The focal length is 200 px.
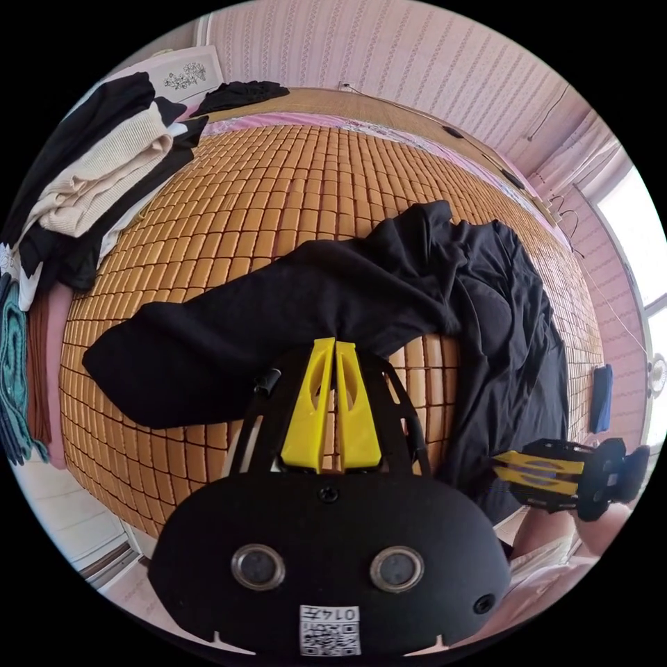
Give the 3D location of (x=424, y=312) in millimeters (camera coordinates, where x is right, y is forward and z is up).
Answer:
(97, 202, 32)

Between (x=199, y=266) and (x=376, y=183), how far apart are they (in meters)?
0.314

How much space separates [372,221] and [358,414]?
267 millimetres

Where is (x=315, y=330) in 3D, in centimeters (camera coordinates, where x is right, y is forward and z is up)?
(-2.0, 18.6, 1.0)

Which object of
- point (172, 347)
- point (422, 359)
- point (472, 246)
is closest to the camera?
point (172, 347)

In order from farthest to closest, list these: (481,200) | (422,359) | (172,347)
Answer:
(481,200)
(422,359)
(172,347)

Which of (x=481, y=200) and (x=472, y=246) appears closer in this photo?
(x=472, y=246)

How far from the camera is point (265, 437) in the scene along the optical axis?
65mm

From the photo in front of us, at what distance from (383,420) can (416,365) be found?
0.471ft

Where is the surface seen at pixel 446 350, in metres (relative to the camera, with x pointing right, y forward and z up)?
(0.131, 0.211, -0.011)

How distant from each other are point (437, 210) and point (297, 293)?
266 mm

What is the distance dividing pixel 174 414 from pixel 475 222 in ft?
1.911

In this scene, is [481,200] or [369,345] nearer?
[369,345]

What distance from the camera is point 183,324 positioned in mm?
159

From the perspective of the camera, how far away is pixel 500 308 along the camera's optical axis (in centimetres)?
21.3

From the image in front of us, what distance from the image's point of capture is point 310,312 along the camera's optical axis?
7.50 inches

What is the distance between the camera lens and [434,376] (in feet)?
0.659

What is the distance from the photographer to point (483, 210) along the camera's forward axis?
331 mm

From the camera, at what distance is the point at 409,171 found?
0.316 meters

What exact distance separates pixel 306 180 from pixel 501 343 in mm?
374

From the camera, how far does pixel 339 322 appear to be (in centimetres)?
19.4

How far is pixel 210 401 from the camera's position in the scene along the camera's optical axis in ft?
0.510

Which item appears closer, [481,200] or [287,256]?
[287,256]
